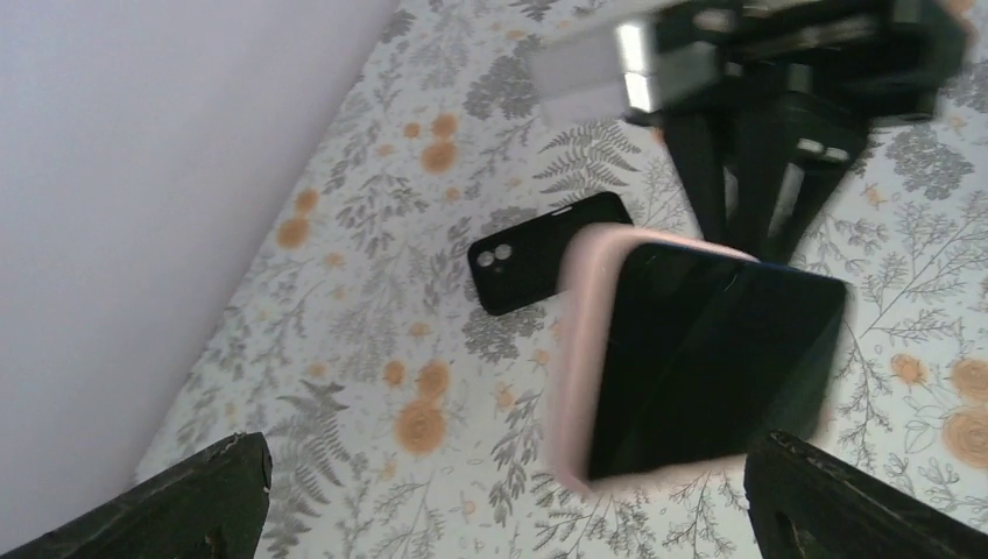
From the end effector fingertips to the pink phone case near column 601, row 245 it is 6.2 centimetres.
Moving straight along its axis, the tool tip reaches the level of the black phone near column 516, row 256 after 36.2 centimetres.
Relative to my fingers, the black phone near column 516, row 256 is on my right.
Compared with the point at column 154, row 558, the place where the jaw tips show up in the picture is higher.
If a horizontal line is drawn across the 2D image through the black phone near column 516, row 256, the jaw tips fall below it.
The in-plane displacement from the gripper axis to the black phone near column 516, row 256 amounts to 1.2 centimetres right and 10.9 centimetres down.
